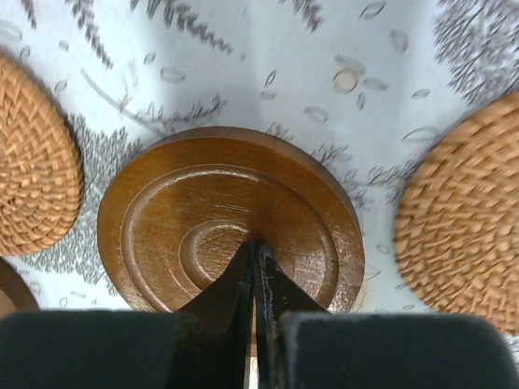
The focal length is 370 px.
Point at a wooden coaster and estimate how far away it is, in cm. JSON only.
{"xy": [209, 189], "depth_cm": 13.4}
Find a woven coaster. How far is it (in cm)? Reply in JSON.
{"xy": [18, 172], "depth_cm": 14.7}
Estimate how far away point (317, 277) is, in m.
0.144
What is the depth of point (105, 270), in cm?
15.9
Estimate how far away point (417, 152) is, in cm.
12.6
